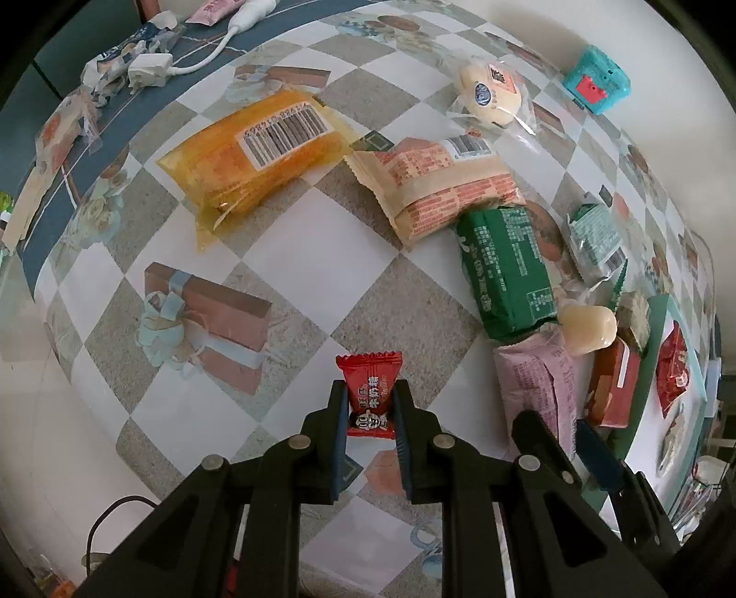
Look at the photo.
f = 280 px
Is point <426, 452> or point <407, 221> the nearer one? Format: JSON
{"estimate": "point <426, 452>"}
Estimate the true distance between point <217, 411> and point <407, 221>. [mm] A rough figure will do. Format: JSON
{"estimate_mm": 145}
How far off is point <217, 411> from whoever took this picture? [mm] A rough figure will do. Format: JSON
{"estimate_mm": 135}
